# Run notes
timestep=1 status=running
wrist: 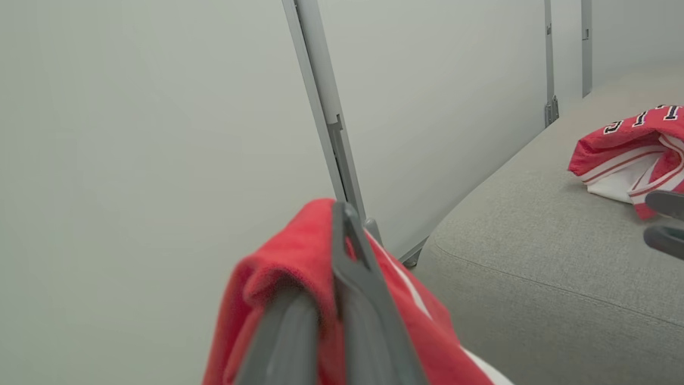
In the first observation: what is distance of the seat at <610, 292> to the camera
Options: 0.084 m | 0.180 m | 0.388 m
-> 0.388 m
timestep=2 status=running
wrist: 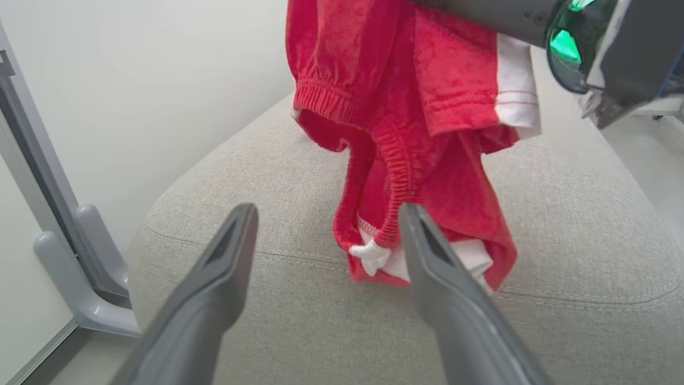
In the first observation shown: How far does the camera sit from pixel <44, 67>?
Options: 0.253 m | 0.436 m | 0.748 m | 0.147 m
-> 0.436 m
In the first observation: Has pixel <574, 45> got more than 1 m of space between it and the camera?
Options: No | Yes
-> Yes
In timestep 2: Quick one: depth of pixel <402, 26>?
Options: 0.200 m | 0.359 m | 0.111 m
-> 0.200 m
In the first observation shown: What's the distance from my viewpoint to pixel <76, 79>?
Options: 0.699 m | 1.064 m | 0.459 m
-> 0.459 m
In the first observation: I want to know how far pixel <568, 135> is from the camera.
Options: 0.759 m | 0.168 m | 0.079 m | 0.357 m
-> 0.759 m
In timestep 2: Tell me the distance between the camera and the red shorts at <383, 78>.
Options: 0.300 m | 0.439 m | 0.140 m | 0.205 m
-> 0.205 m
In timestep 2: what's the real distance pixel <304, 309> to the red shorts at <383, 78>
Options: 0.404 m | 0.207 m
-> 0.207 m
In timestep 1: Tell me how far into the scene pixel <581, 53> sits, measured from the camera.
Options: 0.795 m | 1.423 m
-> 1.423 m
